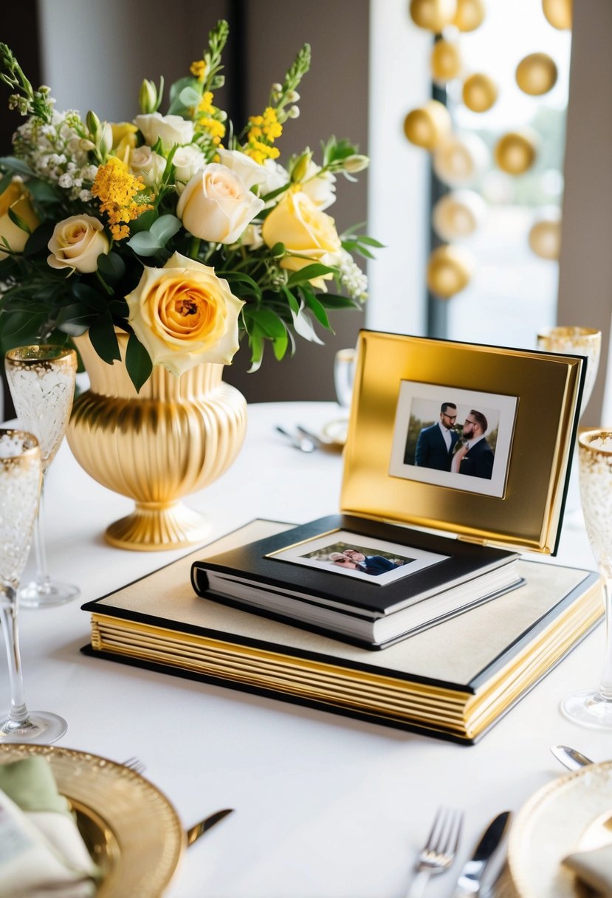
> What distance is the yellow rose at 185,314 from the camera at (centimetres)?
I'd estimate 117.7 centimetres.
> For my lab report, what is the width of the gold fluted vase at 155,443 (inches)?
roughly 5.8 inches
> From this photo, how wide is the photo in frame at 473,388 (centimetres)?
About 18.2 centimetres across.
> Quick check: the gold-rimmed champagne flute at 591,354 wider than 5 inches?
No.
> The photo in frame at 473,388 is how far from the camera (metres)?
Close to 1.202 metres.
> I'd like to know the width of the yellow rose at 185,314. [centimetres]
I'd estimate 9.9 centimetres.
